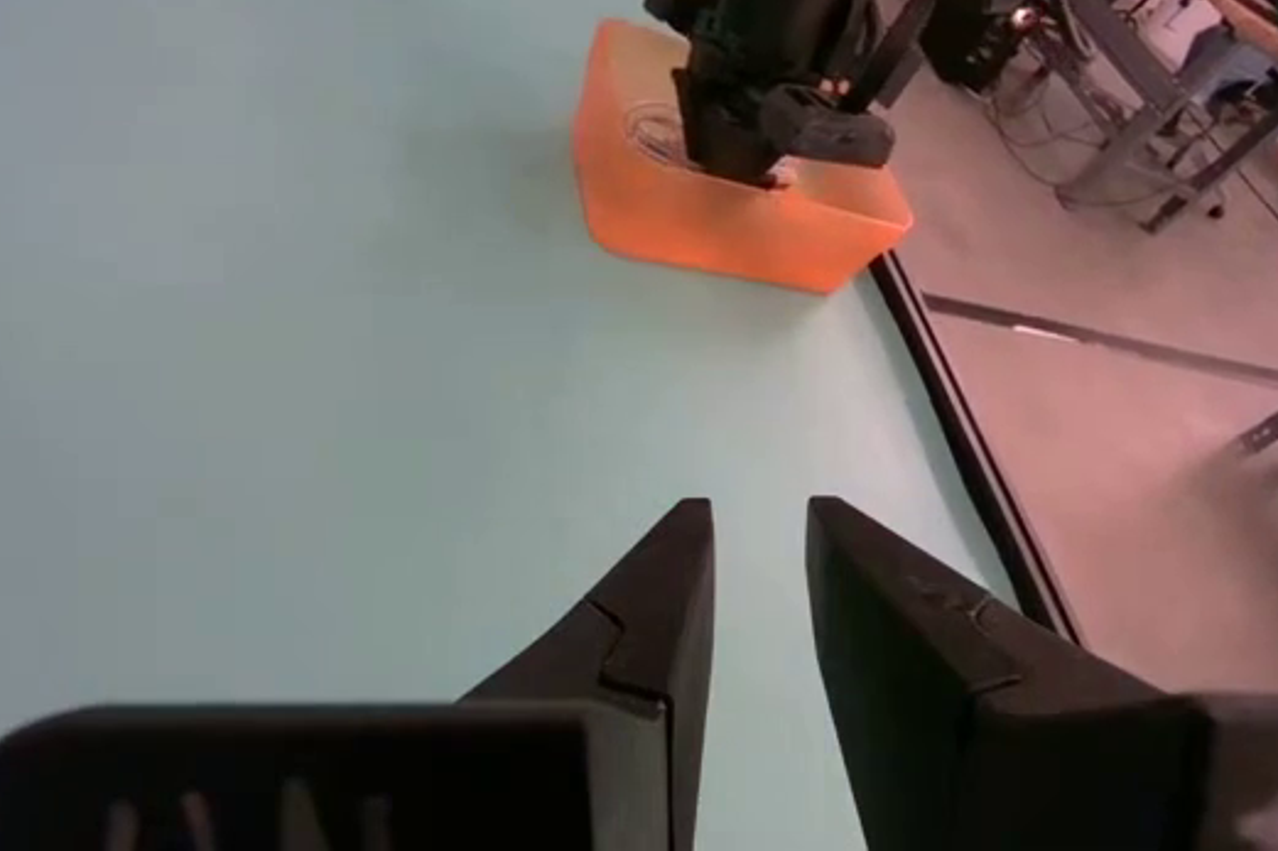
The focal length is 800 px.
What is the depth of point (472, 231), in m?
0.393
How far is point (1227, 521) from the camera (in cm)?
220.0
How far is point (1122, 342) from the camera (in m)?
2.568
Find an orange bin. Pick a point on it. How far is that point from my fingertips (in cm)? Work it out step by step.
Where the fingertips would meet: at (776, 536), depth ~ 10.9 cm
Orange bin: at (795, 236), depth ~ 44.2 cm
Ahead = object depth - fingertip depth = 44.2 - 10.9 = 33.3 cm
Right of the fingertips ~ 4.3 cm
Down from the fingertips ~ -11.0 cm
Straight-line distance = sqrt(ahead**2 + right**2 + down**2) = sqrt(33.3**2 + 4.3**2 + (-11.0)**2) = 35.3 cm
